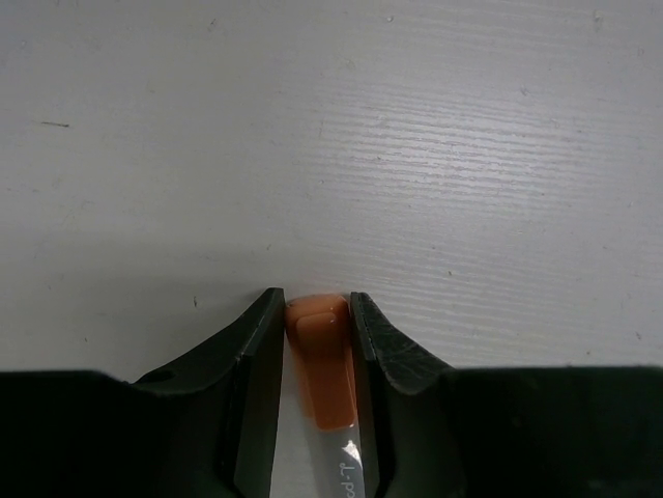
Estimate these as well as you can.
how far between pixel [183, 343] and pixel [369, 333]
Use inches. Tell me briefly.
Measured in 3D, the distance from pixel [183, 343] to pixel [369, 333] is 3.3 inches.
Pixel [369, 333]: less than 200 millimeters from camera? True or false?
true
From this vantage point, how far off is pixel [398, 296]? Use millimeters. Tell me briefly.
Seen from the camera, pixel [398, 296] lies at a depth of 153 millimeters.
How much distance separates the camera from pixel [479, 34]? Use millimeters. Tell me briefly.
From the lens, pixel [479, 34] is about 149 millimeters away.
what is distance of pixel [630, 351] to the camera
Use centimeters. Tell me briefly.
Pixel [630, 351] has a depth from the camera of 15.8 centimeters.
